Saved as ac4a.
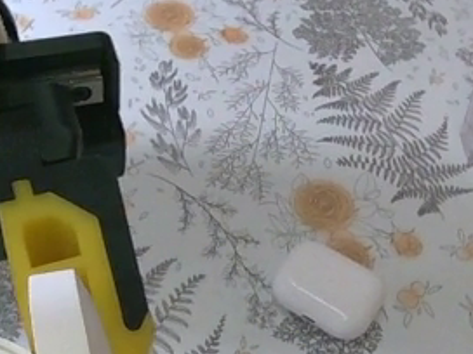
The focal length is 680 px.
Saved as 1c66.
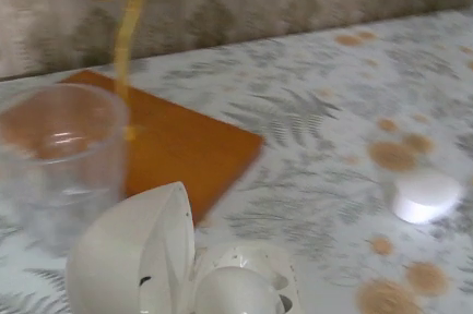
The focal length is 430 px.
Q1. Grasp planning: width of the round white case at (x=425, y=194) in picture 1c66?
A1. roughly 5.6 cm

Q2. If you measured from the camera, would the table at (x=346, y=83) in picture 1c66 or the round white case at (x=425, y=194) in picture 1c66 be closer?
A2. The round white case is the nearer one.

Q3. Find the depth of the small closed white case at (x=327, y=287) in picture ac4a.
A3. Its depth is about 37.3 cm.

